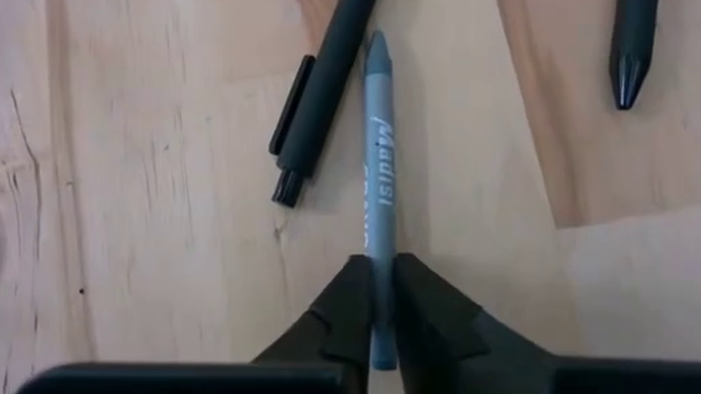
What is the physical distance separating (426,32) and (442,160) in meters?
0.036

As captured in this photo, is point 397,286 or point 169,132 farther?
point 169,132

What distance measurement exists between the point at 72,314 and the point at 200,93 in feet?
0.214

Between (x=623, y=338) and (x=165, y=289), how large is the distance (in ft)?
0.372

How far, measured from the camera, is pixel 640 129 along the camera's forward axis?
112mm

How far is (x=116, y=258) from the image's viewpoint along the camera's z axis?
109mm

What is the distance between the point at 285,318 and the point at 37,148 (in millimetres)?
81

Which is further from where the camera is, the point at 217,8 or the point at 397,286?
the point at 217,8

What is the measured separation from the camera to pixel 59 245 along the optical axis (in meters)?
0.109

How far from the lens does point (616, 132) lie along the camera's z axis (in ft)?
0.367

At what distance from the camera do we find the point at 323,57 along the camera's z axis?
11.0 cm

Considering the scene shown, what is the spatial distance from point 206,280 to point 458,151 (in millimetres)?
72

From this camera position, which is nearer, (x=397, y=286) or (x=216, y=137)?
(x=397, y=286)

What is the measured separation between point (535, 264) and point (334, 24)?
0.079m

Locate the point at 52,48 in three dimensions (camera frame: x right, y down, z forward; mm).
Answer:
(-83, -41, 119)

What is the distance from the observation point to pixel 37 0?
0.121 meters

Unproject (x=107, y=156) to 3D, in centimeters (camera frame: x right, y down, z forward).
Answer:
(-6.5, -1.1, 11.3)

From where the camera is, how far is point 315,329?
0.219ft

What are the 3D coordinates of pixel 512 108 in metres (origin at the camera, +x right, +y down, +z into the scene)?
(0.042, -0.023, 0.113)

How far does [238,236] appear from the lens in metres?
0.109

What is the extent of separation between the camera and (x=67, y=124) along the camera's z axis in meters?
0.115
